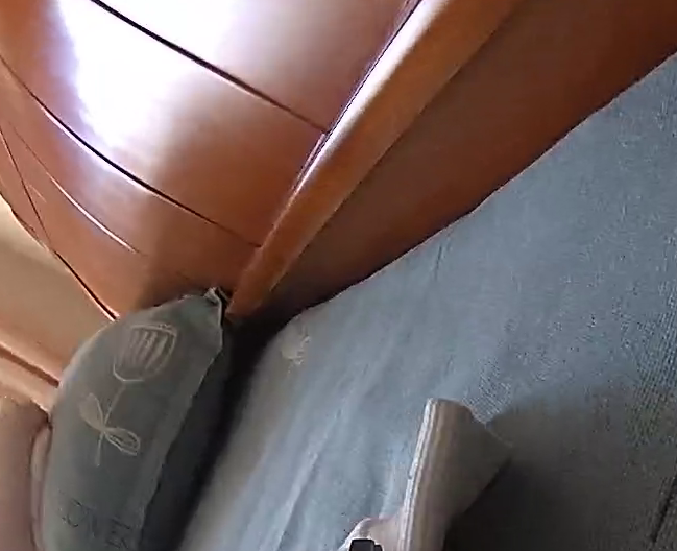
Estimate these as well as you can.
Which of the two, pixel (38, 327) or pixel (230, 258), is further from the camera? pixel (38, 327)
Identify the one closer to the camera: pixel (126, 207) or pixel (48, 364). pixel (126, 207)
Need the farther of pixel (509, 549) and pixel (464, 290) from the camera. pixel (464, 290)
